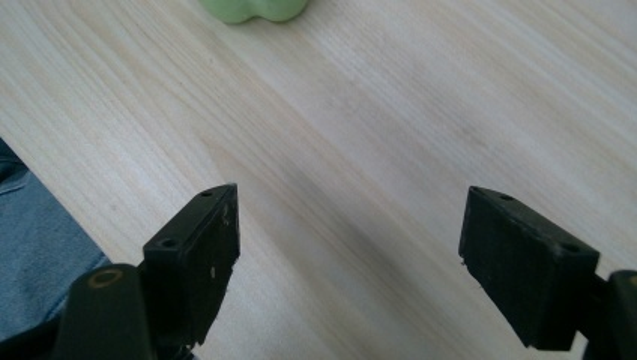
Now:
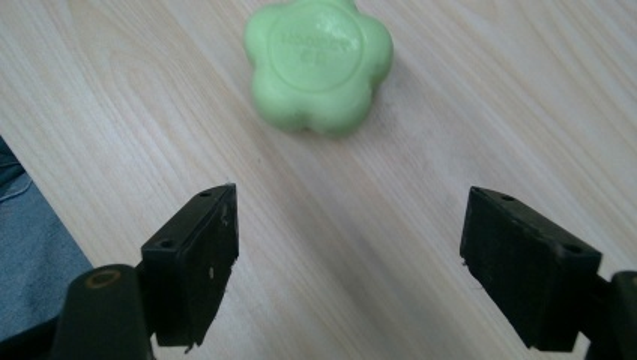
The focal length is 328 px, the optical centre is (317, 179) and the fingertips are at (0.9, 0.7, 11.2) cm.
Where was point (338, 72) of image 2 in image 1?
out of view
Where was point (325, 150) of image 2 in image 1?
[278, 40]
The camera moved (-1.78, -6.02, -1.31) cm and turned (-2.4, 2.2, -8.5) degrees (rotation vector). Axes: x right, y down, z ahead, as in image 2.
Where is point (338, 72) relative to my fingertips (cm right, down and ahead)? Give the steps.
Same point in image 1: out of view, so can't triangulate
Estimated depth ≈ 12.8 cm
Right of the camera = (x - centre x) * depth / focal length = (338 - 317) * 12.8 / 328 = 0.8 cm
Down from the camera = (y - centre y) * depth / focal length = (72 - 179) * 12.8 / 328 = -4.2 cm
Offset = (right, down, depth) - fingertips = (0.8, -4.2, 12.8) - (0.9, 0.7, 11.2) = (-0.1, -4.9, 1.6) cm
If I closed now, would that point be between the fingertips? no
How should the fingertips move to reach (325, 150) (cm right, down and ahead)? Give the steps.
Same point in image 1: (278, 40)
Lens distortion: small
Corrected for the turn = (278, 40) rotated by (2.4, -2.2, 8.5) degrees = (287, 18)
Disparity in y = 18 - 150 = -132 px
Pixels from centre = 18 - 179 = -161 px
Depth = (focal length * move down - pixels from centre * move ahead) / disparity = (328 * (-6.02) - (-161) * (-1.31)) / (-132) = (-1974.56 - 210.91) / (-132) = -2185.47 / (-132) = 16.6 cm
Right of the camera = (x - centre x) * depth / focal length = (325 - 317) * 16.6 / 328 = 0.4 cm
Down from the camera = (y - centre y) * depth / focal length = (150 - 179) * 16.6 / 328 = -1.5 cm
Offset = (right, down, depth) - fingertips = (0.4, -1.5, 16.6) - (0.9, 0.7, 11.2) = (-0.5, -2.2, 5.4) cm
If I closed now, would that point be between the fingertips? no
